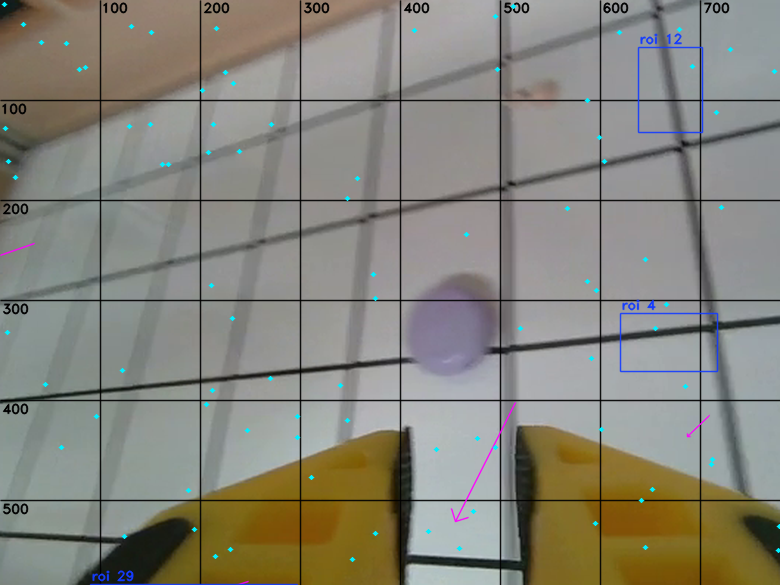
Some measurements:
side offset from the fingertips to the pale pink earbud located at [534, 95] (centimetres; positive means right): 5
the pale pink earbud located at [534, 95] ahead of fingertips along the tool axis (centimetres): 31
